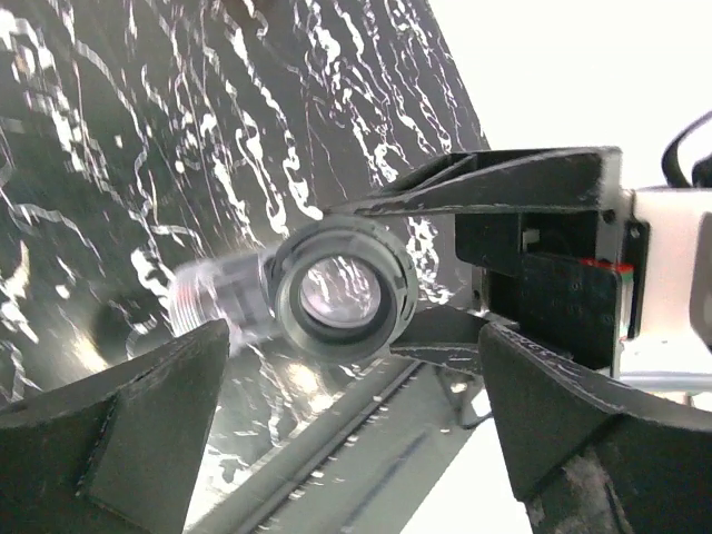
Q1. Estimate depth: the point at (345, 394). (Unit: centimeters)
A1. 43.8 centimeters

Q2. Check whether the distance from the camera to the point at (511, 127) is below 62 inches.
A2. yes

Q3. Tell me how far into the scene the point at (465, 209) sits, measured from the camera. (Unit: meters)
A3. 0.183 meters

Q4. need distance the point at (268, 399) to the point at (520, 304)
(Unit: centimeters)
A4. 25.2 centimeters

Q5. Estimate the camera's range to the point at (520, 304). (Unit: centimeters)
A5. 20.9 centimeters

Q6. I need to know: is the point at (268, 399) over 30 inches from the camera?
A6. no

